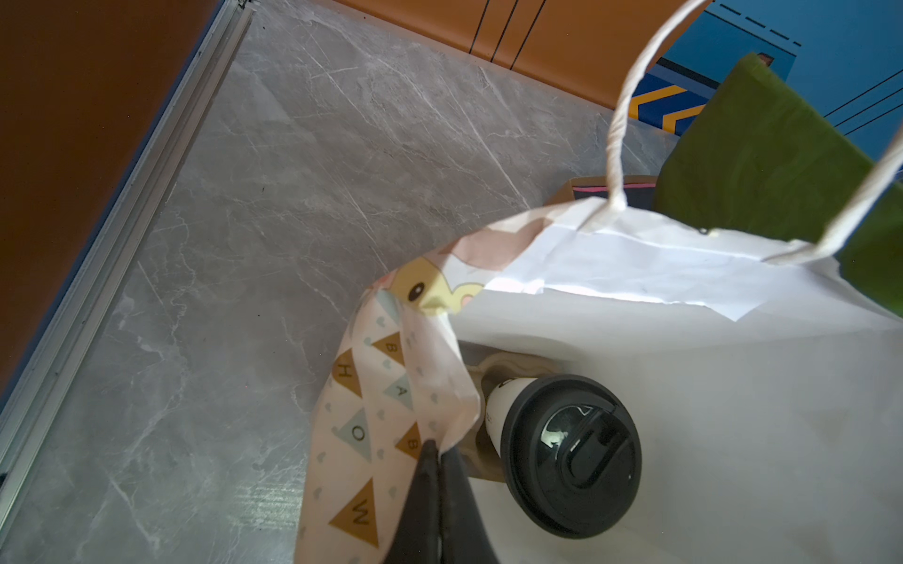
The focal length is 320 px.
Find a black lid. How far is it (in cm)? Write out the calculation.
Location: (572, 461)
Opposite edges: (502, 464), (639, 448)
Size in pixels = sqrt((639 - 502)**2 + (464 - 448)**2) = 138 px
Physical size ~ 8.7 cm
Distance = focal length * physical size / size in pixels = 320 * 8.7 / 138 = 20.2 cm
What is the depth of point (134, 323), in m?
0.267
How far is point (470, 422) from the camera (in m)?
0.084
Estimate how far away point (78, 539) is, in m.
0.221
